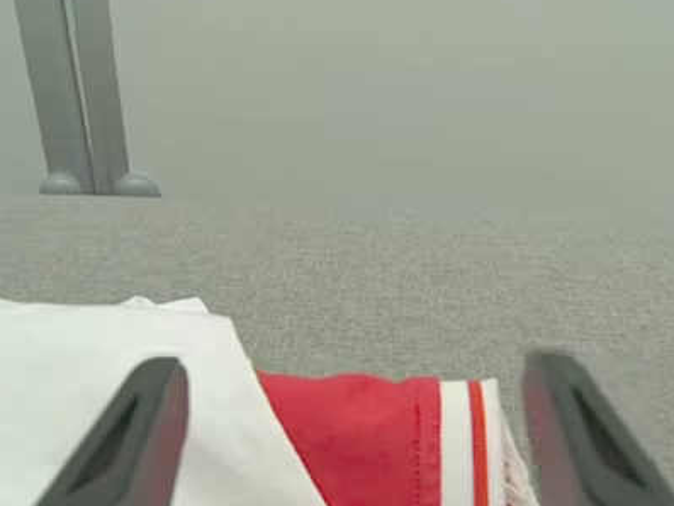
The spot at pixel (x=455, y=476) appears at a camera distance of 19.5 centimeters.
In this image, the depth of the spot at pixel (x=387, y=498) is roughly 19.3 centimeters.
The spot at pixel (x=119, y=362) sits 21.0 centimeters from the camera.
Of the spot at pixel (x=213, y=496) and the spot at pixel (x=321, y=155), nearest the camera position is the spot at pixel (x=213, y=496).
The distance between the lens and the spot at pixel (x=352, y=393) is 21.5 centimeters.
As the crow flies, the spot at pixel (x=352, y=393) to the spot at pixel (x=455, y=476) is 3.6 centimeters.
